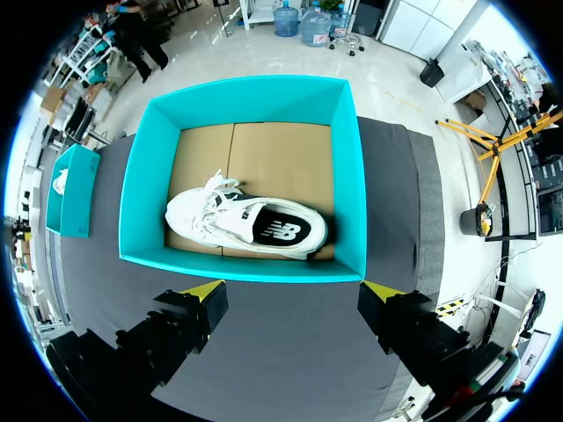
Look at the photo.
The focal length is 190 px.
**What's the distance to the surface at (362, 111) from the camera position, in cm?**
~121 cm.

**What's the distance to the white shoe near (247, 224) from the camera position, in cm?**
~22 cm.

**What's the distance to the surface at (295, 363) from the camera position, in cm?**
~31 cm.

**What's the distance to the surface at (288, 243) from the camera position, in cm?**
~29 cm.

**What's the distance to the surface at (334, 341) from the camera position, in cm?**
~32 cm.

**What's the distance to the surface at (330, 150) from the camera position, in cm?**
~36 cm.

